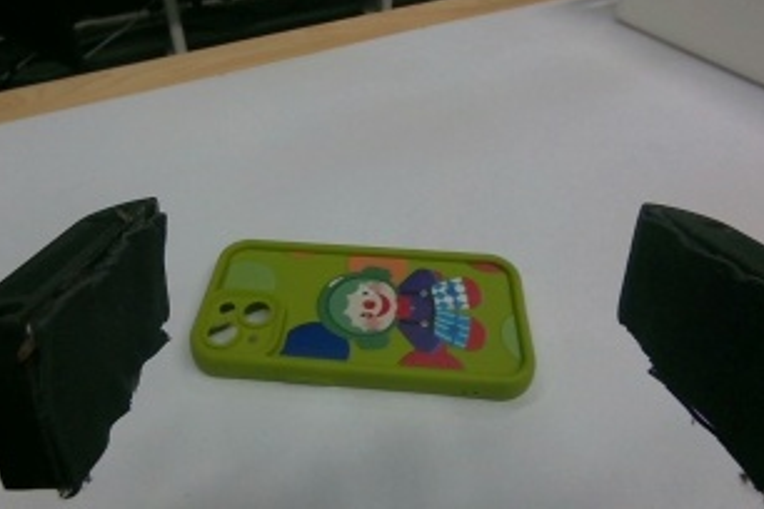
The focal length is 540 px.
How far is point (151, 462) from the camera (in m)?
0.206
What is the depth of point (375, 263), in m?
0.269
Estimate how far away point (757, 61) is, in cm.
41.9
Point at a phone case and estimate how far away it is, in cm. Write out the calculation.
Location: (323, 315)
Edge pixels: (203, 303), (529, 330)
Size in the image = sqrt((529 - 203)^2 + (330 - 303)^2) = 327 px
True size: about 14.7 cm
Depth = focal length * true size / size in the image = 540 * 14.7 / 327 = 24.3 cm
